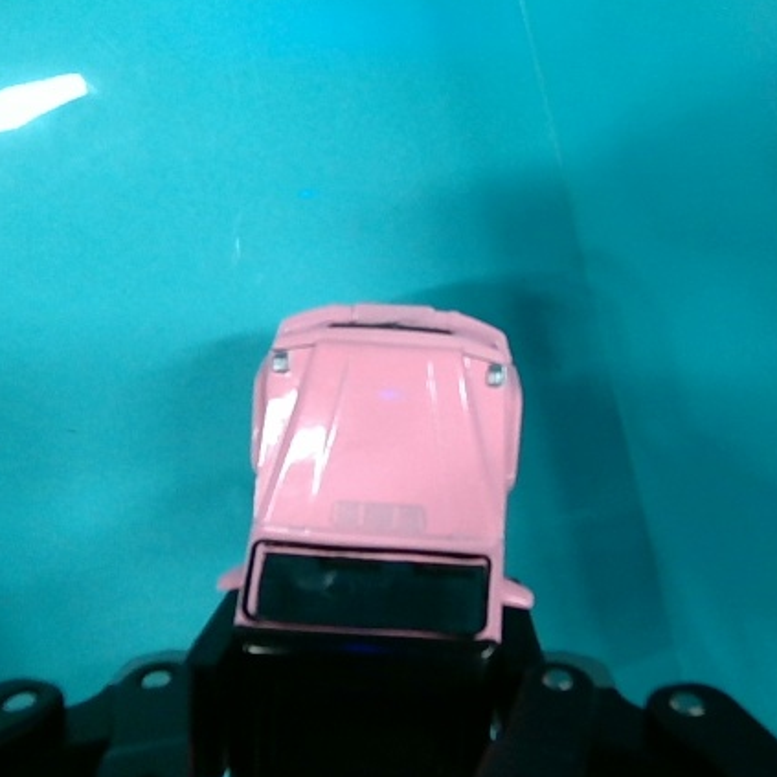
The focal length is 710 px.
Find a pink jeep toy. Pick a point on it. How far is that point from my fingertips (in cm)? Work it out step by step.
Where the fingertips would meet: pixel (379, 617), depth ≈ 16.4 cm
Pink jeep toy: pixel (388, 403), depth ≈ 12.4 cm
Forward = object depth − fingertip depth = 12.4 − 16.4 = -4.0 cm
Right of the fingertips ≈ 0.4 cm
Down from the fingertips ≈ -5.2 cm
Distance = √(forward² + right² + down²) = √((-4.0)² + 0.4² + (-5.2)²) = 6.6 cm
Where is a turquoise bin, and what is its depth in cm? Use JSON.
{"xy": [135, 140], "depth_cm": 16.7}
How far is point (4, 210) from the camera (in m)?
0.17
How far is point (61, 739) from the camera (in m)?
0.11
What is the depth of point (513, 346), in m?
0.19
